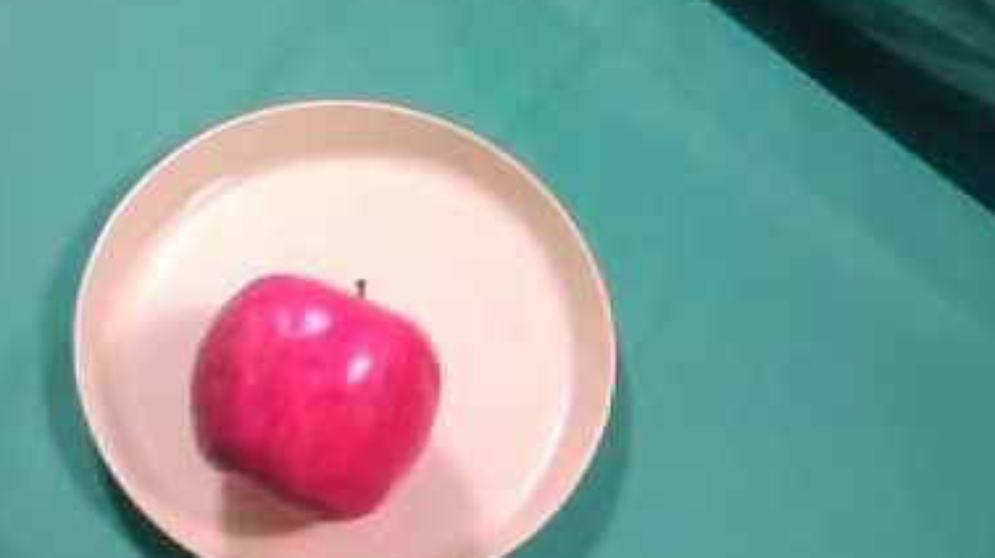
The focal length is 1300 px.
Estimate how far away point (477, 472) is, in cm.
43.9
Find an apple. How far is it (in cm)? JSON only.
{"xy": [314, 396], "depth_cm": 38.9}
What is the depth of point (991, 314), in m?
0.479
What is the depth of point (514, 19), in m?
0.512
